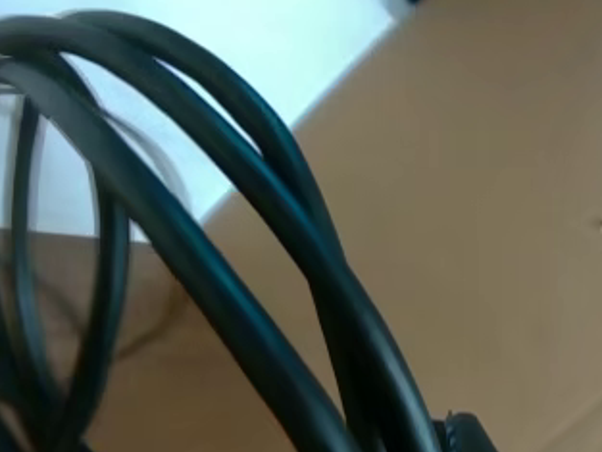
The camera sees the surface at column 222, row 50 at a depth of 54.6 centimeters.
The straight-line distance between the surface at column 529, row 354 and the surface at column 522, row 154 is 19.2 centimeters.
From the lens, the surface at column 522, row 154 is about 58.0 centimeters away.
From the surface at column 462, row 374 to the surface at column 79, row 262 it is 36.8 centimeters.
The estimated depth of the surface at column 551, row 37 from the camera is 57.6 centimeters.
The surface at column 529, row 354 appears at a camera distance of 56.1 centimeters.
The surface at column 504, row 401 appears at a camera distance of 56.8 centimeters.
